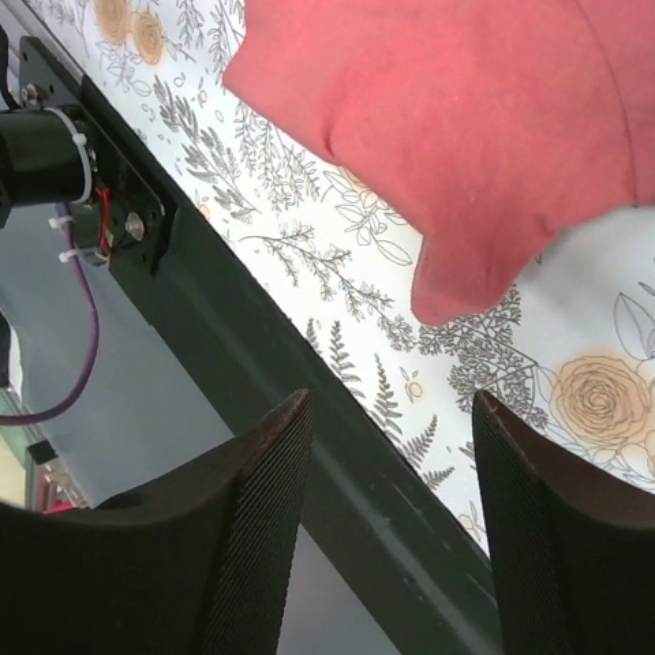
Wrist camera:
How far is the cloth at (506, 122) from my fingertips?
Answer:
10.3 cm
